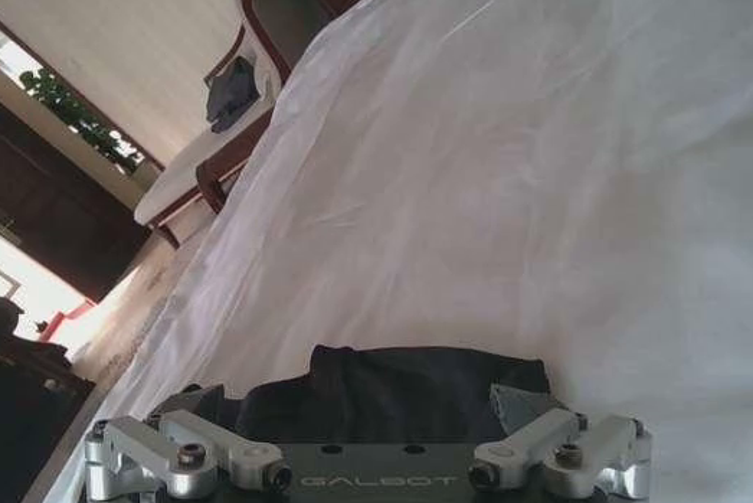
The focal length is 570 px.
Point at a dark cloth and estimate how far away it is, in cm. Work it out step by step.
Position in the image: (233, 92)
Endpoints: (207, 117), (253, 71)
Size in pixels = √((253 − 207)² + (117 − 71)²) = 65 px
Physical size ≈ 38.3 cm
Distance = focal length × physical size / size in pixels = 570 × 38.3 / 65 = 335.9 cm
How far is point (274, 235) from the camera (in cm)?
61.8
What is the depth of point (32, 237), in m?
4.49
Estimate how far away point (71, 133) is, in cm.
491.2
